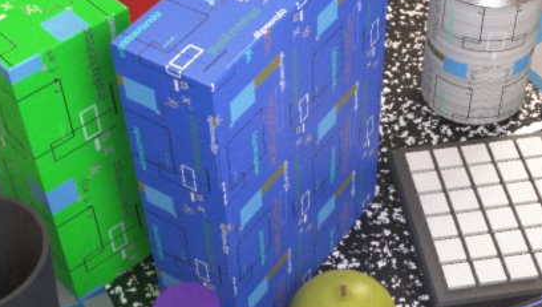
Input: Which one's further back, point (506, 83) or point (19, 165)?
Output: point (506, 83)
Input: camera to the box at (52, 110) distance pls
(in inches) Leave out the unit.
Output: 19.2
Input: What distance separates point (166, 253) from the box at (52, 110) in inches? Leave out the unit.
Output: 3.8
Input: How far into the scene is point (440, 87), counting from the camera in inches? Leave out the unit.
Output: 26.3
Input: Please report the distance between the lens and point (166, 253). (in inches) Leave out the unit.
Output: 20.4
